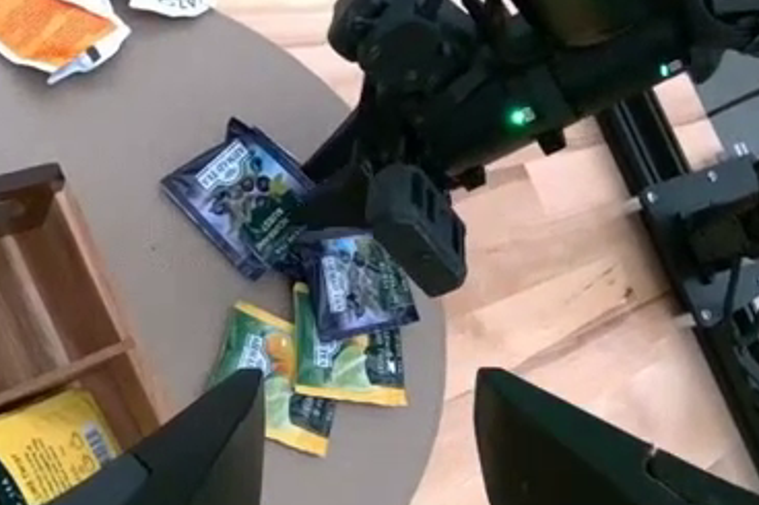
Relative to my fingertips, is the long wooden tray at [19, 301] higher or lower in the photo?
higher
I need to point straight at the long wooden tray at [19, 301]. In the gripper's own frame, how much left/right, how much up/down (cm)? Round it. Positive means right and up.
-15, -6
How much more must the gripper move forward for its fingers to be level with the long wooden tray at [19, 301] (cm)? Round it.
19
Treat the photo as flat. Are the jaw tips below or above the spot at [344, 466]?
above
